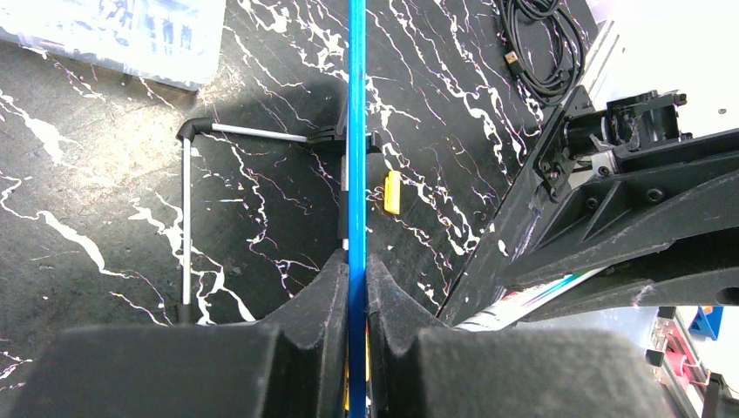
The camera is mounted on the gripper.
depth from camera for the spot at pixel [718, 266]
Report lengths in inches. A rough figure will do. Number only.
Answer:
6
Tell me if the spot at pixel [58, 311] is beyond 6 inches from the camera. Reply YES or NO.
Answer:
YES.
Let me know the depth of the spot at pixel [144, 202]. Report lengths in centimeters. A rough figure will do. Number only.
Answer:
26
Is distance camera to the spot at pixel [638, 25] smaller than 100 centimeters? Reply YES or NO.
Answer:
YES.
